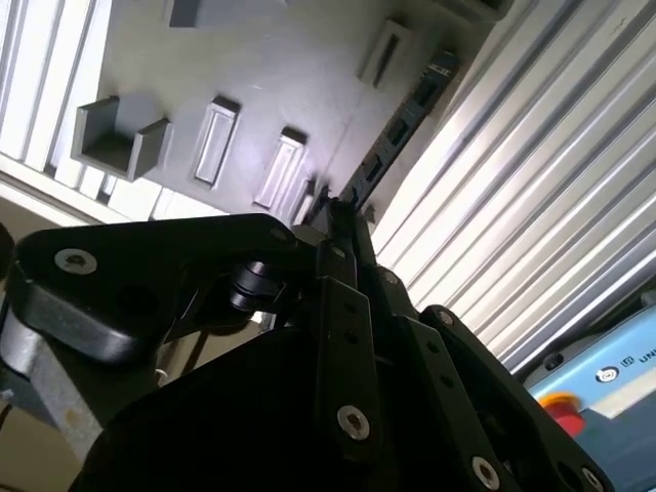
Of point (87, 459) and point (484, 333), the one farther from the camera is point (484, 333).
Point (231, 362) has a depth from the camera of 0.07 m.
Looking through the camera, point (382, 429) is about 0.06 m away.
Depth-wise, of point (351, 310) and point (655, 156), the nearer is point (351, 310).
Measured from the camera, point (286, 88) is 0.25 m away.
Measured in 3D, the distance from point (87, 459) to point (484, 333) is 0.34 m.
